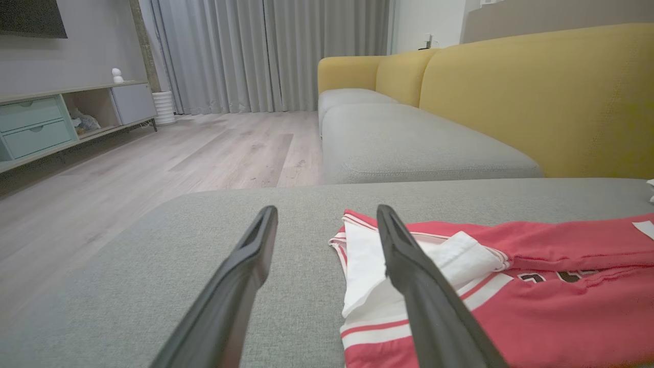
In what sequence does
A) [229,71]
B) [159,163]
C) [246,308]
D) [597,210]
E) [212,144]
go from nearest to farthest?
[246,308] → [597,210] → [159,163] → [212,144] → [229,71]

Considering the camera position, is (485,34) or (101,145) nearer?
(485,34)

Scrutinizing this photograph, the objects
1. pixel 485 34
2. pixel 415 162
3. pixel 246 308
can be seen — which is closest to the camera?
pixel 246 308

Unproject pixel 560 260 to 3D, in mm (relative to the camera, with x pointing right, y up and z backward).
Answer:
(210, -59, -215)

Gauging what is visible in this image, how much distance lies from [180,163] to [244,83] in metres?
2.166

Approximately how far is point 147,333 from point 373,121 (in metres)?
0.915

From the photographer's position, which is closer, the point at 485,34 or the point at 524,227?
the point at 524,227

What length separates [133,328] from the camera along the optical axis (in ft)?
0.670

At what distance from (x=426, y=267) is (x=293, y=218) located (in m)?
0.282

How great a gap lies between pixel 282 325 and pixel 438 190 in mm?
323

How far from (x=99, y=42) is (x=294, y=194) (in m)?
3.037

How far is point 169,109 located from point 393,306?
3.389 metres

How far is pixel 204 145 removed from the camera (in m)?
2.075

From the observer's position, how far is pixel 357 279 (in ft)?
0.722

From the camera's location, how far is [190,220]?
14.08 inches

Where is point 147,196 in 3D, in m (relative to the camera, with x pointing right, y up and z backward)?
(-0.912, -0.007, -1.248)

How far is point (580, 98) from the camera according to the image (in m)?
0.577

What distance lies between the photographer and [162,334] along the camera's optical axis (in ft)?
0.649

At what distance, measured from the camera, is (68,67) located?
1.881m

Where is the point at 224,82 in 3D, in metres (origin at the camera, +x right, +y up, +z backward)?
(-1.395, 1.542, -3.377)

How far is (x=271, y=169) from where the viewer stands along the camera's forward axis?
153.0 cm

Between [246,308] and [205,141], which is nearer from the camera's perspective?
[246,308]

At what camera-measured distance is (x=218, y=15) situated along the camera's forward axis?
9.951ft
